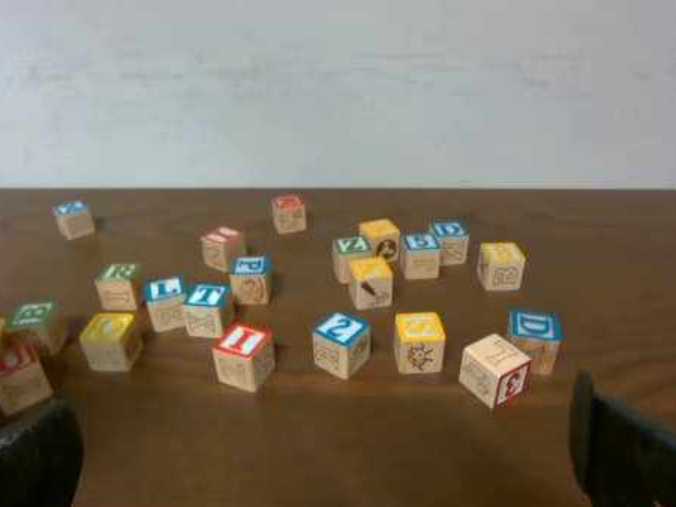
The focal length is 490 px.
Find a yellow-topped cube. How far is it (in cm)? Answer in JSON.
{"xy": [418, 332], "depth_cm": 32.4}
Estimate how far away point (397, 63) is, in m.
0.534
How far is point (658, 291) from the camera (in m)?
0.395
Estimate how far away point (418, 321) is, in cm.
33.2
